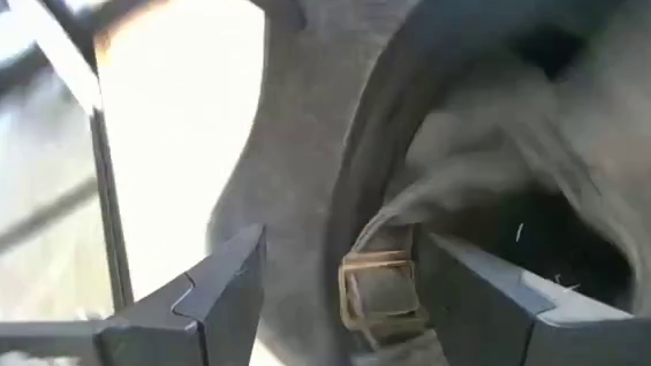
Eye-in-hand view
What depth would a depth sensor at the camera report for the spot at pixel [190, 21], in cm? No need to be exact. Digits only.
45
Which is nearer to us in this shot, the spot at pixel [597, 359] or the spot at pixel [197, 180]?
spot at pixel [597, 359]
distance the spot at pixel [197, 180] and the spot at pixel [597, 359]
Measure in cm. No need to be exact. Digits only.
34
